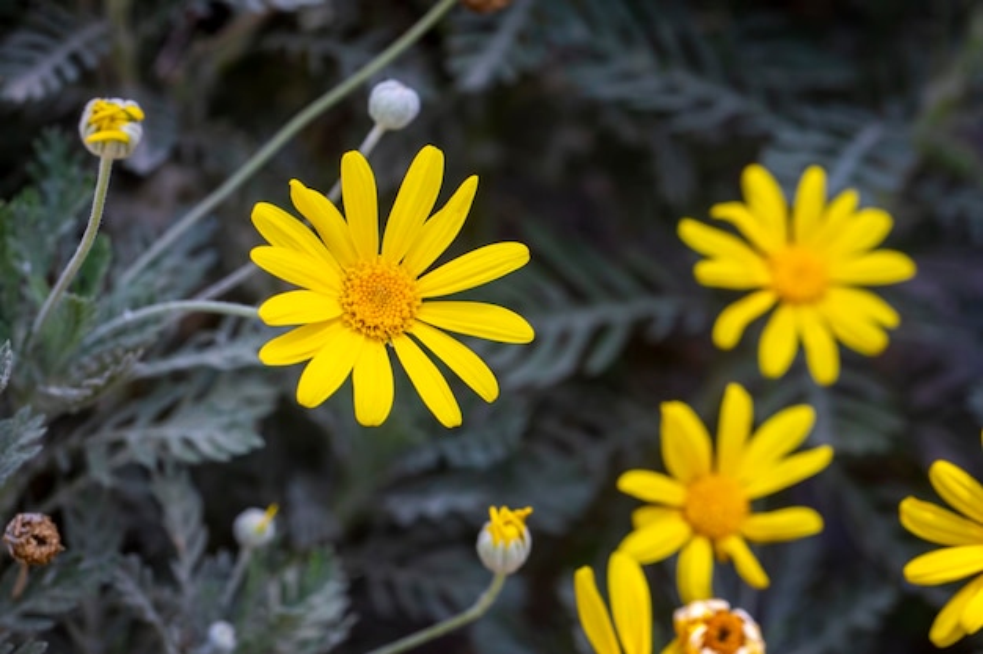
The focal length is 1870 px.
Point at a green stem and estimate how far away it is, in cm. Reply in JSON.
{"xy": [80, 250], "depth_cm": 28.9}
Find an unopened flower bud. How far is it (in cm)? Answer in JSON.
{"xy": [504, 540], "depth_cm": 31.0}
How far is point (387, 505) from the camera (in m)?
0.414
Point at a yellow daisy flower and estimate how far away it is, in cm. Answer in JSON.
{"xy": [382, 290], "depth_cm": 30.9}
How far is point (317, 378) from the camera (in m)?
0.292
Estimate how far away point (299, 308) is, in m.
0.295
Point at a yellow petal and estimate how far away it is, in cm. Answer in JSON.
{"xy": [413, 203], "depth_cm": 30.9}
